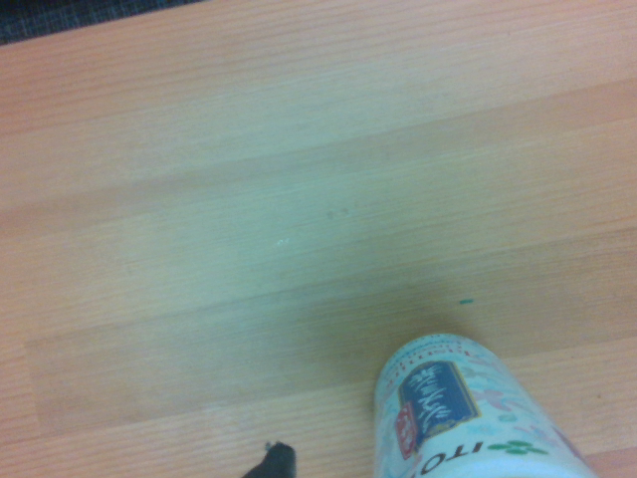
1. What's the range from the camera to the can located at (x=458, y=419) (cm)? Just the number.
15.6
